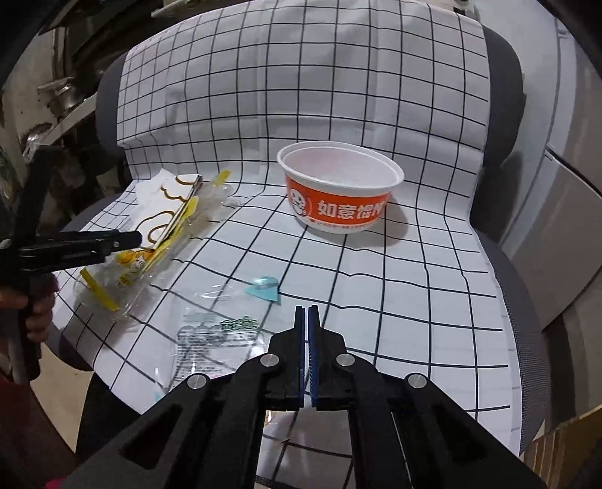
### depth from camera for the checkered cloth at (x=414, y=293)
19.9 centimeters.

### The point at (x=242, y=447) or the point at (x=382, y=93): which one is nearer the camera?
The point at (x=242, y=447) is in front.

### What's the range from the camera to the point at (x=195, y=226)?
Roughly 25.4 centimeters.

### depth from camera for the point at (x=310, y=73)
About 24.9 centimeters.

### The point at (x=268, y=138) closer than 53 centimeters to the lens? Write 1 for yes and 0 for no.
1

